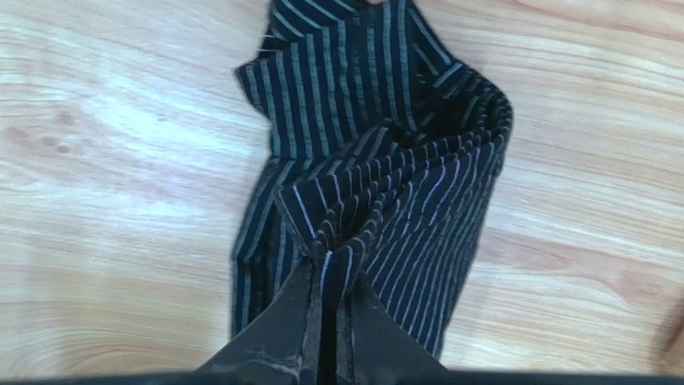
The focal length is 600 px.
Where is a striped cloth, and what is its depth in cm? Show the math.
Location: (392, 121)
Endpoints: (270, 146), (498, 173)
Size in pixels = √((498 - 270)² + (173 - 146)²) = 230 px
Physical size ≈ 8.1 cm
Distance = focal length × physical size / size in pixels = 600 × 8.1 / 230 = 21.1 cm
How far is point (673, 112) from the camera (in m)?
0.213
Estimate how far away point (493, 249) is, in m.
0.228
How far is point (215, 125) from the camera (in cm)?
21.2
